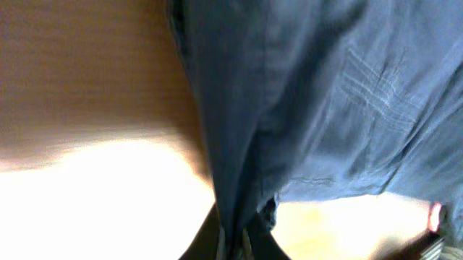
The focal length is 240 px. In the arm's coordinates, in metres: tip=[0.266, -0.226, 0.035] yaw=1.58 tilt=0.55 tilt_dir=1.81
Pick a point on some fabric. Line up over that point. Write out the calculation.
Fabric: at (325, 76)
Where the gripper would land: (190, 167)
Error right in the picture ≈ 0.093 m
Error up in the picture ≈ 0.046 m
Picture right, in the arm's axes = (cos(yaw), sin(yaw)) = (cos(1.58), sin(1.58)) = (-0.009, 1.000)
Picture up, in the arm's axes = (-sin(yaw), cos(yaw)) = (-1.000, -0.009)
Move = error right × picture right + error up × picture up = 0.093 × (-0.009, 1.000) + 0.046 × (-1.000, -0.009) = (-0.047, 0.093) m
Target = tip + move = (0.266, -0.226) + (-0.047, 0.093) = (0.219, -0.133) m
Length of the move = √((-0.047)² + 0.093²) = 0.104 m
Lined up already (within 0.02 m)? 0.104 ≥ 0.02, so no
